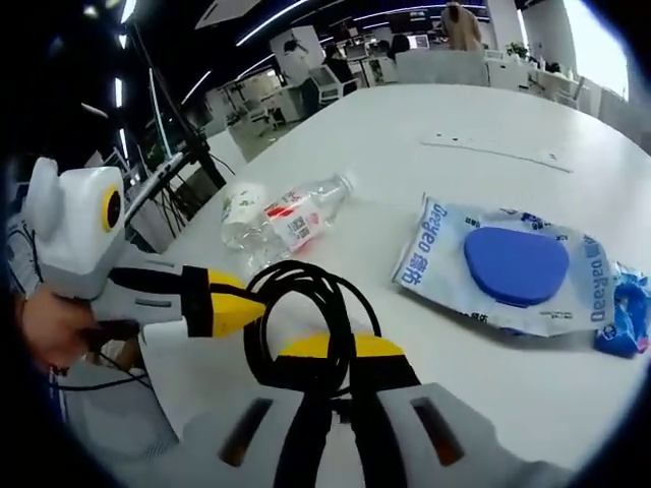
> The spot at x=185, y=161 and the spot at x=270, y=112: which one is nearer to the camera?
spot at x=185, y=161
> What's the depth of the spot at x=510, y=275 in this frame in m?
0.130
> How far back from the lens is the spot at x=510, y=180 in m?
0.214
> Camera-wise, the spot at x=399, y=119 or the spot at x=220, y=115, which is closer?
spot at x=399, y=119
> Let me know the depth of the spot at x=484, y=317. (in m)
0.120
